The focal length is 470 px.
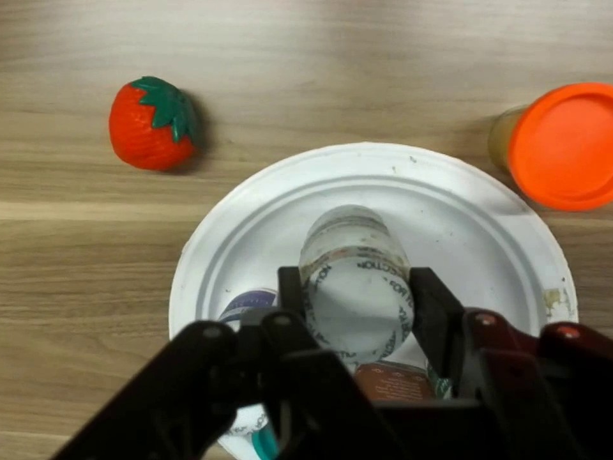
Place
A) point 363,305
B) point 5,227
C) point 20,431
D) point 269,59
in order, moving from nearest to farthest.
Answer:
point 363,305
point 269,59
point 5,227
point 20,431

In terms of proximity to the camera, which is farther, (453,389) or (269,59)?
(269,59)

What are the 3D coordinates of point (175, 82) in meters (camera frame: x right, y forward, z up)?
(-0.071, 0.252, 0.080)

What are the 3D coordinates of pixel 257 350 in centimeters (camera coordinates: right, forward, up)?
(-1.3, 11.9, -3.1)

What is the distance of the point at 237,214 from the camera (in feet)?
0.808

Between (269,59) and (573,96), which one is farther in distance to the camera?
(269,59)

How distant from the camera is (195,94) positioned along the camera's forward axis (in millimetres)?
252

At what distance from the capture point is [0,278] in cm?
28.6

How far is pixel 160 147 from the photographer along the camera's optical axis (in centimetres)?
22.2

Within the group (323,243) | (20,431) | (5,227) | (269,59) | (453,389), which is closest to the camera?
(453,389)

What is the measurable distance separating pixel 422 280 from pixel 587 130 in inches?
3.98

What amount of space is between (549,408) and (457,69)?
19.3cm

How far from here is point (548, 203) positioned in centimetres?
20.0

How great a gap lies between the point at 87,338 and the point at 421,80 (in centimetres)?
25.1

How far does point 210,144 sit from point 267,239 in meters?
0.062

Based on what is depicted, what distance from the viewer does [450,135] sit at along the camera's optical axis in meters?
0.250

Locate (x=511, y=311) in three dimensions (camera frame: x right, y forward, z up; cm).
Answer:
(10.8, 25.6, -4.3)

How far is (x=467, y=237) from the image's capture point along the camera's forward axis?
25.0 cm

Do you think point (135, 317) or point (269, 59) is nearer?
point (269, 59)

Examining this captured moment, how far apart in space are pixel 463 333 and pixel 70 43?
0.248 metres

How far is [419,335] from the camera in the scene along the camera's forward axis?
16.1cm

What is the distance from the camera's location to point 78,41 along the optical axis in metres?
0.250

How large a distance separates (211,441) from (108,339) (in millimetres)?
207
